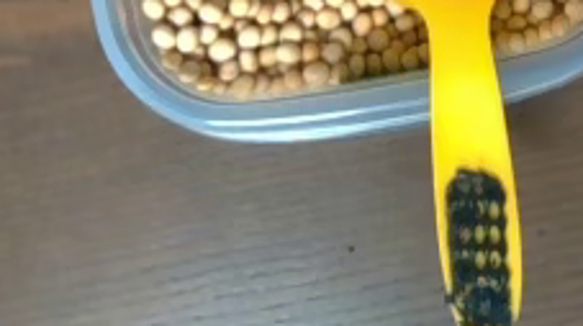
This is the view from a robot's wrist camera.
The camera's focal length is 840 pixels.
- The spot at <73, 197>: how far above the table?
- 0.0 inches.
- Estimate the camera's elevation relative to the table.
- 12.0 inches.
